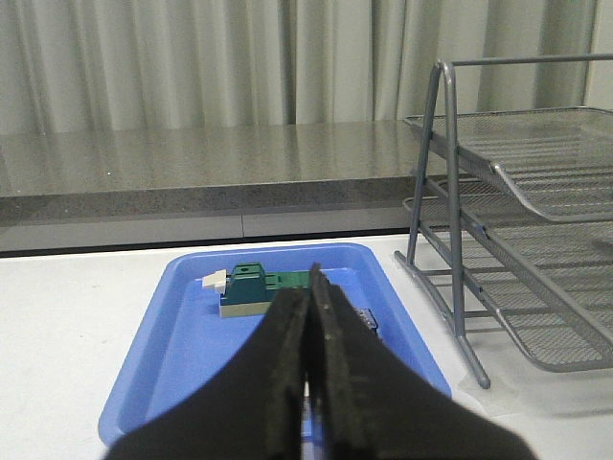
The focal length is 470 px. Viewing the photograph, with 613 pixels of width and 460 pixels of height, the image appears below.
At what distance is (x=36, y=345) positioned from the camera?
1.617 feet

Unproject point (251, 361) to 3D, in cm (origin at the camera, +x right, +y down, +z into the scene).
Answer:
(-1.0, 2.7, 8.3)

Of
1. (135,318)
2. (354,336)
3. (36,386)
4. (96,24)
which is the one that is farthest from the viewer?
(96,24)

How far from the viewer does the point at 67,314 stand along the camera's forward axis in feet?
1.802

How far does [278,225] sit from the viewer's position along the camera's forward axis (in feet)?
2.418

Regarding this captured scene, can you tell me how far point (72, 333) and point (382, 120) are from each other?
0.919 metres

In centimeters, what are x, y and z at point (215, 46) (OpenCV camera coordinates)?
(-22.2, -39.3, 114.5)

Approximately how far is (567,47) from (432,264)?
2.775 feet

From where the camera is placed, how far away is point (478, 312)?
0.496 meters

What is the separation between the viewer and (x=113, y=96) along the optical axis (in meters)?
1.176

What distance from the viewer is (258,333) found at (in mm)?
94

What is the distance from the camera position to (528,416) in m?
0.377

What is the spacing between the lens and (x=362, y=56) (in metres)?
1.157

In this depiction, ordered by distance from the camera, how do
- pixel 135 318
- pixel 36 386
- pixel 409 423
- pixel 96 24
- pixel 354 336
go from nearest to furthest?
pixel 409 423 → pixel 354 336 → pixel 36 386 → pixel 135 318 → pixel 96 24

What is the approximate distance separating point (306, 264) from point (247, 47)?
74.3 centimetres

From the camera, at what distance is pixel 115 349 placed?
480 millimetres

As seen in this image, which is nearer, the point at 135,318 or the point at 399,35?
the point at 135,318

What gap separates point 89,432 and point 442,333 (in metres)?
0.335

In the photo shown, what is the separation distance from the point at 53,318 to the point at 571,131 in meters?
0.699

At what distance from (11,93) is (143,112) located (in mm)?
308

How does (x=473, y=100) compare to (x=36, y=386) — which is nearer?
(x=36, y=386)

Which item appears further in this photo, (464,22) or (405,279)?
(464,22)

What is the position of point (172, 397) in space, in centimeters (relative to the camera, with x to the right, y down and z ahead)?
(-11.4, 16.0, 40.1)
